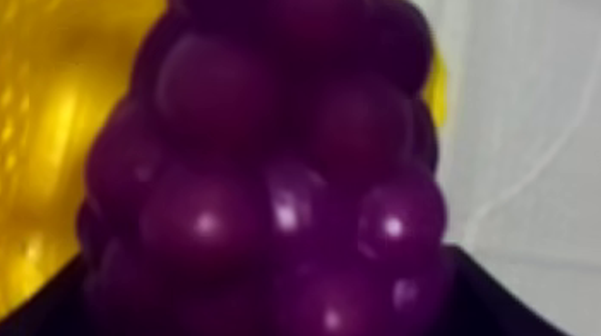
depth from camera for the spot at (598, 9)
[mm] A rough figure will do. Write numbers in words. three hundred ninety-seven millimetres
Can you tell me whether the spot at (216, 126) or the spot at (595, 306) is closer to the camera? the spot at (216, 126)
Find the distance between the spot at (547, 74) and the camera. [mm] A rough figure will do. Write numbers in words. three hundred eighty-five millimetres
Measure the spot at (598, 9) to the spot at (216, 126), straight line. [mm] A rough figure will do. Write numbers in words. three hundred eighty millimetres
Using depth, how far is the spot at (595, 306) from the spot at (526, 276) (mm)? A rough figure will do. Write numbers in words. sixty-three millimetres
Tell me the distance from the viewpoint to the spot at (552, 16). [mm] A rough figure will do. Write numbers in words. three hundred eighty-six millimetres
